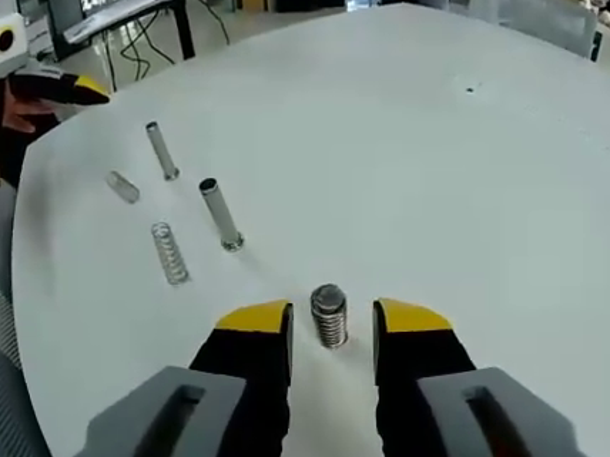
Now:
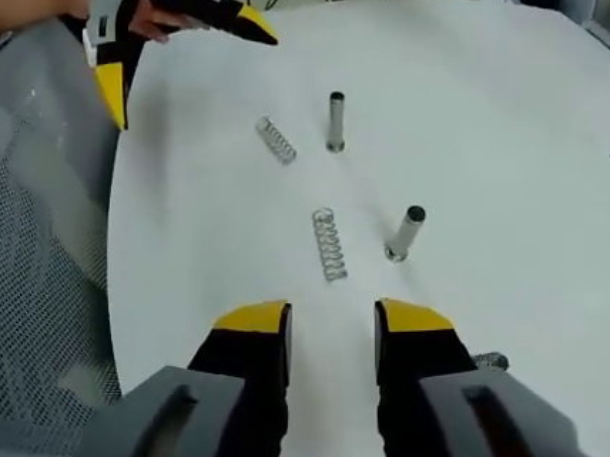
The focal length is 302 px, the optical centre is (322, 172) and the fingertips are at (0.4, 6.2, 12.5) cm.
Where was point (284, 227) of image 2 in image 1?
[134, 252]
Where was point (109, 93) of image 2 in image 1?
out of view
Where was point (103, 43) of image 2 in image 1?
out of view
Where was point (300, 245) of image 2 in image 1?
[148, 263]
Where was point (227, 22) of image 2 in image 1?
[69, 94]
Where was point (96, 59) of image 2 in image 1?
out of view
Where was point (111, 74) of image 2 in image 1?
out of view
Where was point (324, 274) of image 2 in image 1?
[169, 281]
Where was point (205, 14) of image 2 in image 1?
[53, 93]
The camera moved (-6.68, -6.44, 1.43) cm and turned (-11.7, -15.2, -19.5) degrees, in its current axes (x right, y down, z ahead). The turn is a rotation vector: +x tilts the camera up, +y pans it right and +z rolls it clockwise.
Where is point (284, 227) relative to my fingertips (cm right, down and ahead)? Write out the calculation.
Match in image 1: (134, 252)
Lens distortion: large, but it mostly cancels out here
Without the rotation = (134, 252) rotated by (11.7, 15.2, 19.5) degrees = (228, 138)
Parallax in y = 138 − 227 = -89 px
Pixels from centre = 138 − 172 = -34 px
Depth = (focal length × move down − pixels from centre × move ahead) ÷ parallax = (302 × (-6.44) − (-34) × 1.43) ÷ (-89) = (-1944.88 − (-48.62)) ÷ (-89) = -1896.26 ÷ (-89) = 21.3 cm
Right of the camera = (x − centre x) × depth ÷ focal length = (284 − 322) × 21.3 ÷ 302 = -2.7 cm
Down from the camera = (y − centre y) × depth ÷ focal length = (227 − 172) × 21.3 ÷ 302 = 3.9 cm
Offset = (right, down, depth) − fingertips = (-2.7, 3.9, 21.3) − (0.4, 6.2, 12.5) = (-3.1, -2.3, 8.8) cm
Between the fingers? no
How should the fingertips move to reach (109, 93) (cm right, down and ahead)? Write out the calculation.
Match in image 1: out of view, so can't triangulate
Depth by eye ≈ 15.1 cm
Right of the camera ≈ -13.4 cm
Down from the camera ≈ -5.0 cm
Offset = (right, down, depth) − fingertips = (-13.4, -5.0, 15.1) − (0.4, 6.2, 12.5) = (-13.8, -11.2, 2.6) cm
Between the fingers? no
